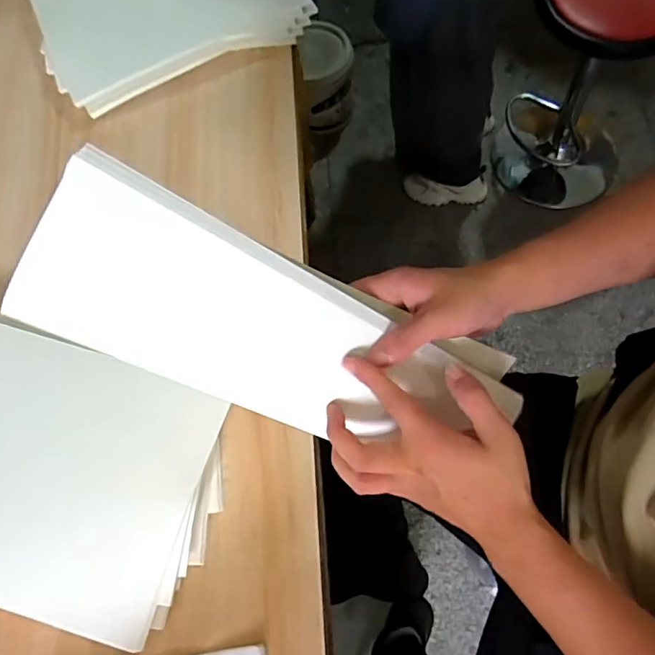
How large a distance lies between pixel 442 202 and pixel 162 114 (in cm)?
97.0

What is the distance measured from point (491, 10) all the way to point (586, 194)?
0.60 metres

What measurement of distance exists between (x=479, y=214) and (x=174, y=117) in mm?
1026

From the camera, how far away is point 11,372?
632mm

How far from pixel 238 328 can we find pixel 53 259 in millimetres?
118

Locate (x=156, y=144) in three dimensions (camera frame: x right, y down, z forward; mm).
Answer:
(-242, -260, 789)

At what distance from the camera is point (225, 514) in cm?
56.1

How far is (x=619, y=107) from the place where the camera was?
1.59m

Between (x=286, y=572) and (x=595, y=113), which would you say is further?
(x=595, y=113)

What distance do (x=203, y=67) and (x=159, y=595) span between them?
2.329 ft

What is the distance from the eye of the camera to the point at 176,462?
1.794ft

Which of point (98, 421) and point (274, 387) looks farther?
point (98, 421)

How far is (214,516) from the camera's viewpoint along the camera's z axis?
1.845 feet

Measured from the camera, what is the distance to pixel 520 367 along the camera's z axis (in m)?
1.39

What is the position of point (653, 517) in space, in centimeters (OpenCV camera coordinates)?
(23.8, 13.9, 35.0)

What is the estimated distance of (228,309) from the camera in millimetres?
368

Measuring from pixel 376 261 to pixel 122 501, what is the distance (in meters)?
1.14

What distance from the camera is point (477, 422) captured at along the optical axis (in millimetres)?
348

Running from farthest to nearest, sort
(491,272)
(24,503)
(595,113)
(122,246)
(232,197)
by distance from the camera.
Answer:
(595,113)
(232,197)
(24,503)
(491,272)
(122,246)

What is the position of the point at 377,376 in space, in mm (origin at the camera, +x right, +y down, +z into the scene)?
(37, 36, 374)

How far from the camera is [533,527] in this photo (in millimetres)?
336

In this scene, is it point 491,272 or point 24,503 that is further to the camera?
point 24,503

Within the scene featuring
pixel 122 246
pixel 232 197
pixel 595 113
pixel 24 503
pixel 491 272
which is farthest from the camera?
pixel 595 113
